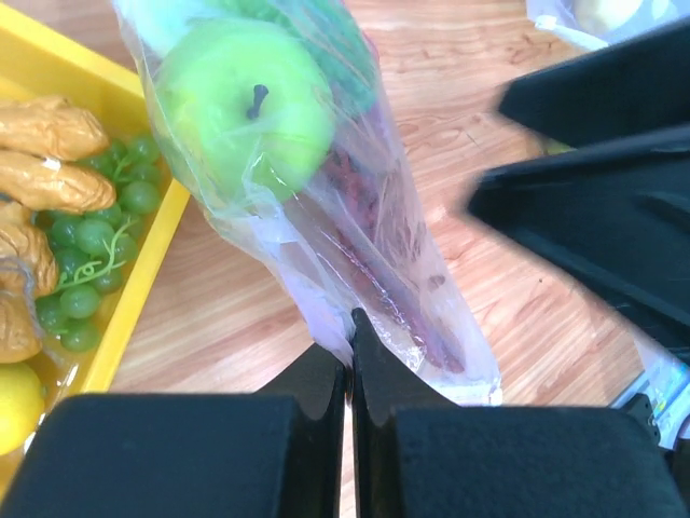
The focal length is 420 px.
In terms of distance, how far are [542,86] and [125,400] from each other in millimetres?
150

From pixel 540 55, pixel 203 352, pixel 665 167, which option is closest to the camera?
pixel 665 167

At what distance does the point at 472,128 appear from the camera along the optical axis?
0.43 meters

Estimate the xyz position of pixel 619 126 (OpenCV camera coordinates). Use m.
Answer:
(0.088, -0.044, 0.137)

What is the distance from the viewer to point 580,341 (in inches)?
19.14

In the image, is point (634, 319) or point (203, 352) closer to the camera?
point (634, 319)

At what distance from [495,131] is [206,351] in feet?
1.17

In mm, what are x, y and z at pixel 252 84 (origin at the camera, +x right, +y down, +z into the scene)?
(-40, -71, 167)

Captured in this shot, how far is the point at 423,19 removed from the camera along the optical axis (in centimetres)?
40.9

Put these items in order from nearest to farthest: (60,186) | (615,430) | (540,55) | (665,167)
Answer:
(615,430)
(665,167)
(60,186)
(540,55)

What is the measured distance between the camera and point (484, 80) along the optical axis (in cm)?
44.3

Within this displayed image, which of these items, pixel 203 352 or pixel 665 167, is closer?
pixel 665 167

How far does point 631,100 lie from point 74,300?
0.839 ft

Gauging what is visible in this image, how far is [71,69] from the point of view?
21.7 cm

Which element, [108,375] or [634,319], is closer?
[634,319]

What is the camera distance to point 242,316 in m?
0.30

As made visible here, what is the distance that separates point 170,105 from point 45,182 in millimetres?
89

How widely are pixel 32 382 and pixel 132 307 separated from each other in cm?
6.4

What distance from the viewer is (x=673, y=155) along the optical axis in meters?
0.07

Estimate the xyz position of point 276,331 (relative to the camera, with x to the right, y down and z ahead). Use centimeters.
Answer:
(-5.7, 5.2, 31.6)

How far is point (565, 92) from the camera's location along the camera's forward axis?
13.7 centimetres

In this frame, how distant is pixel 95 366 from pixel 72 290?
4.1 cm

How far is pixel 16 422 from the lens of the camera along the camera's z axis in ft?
0.67
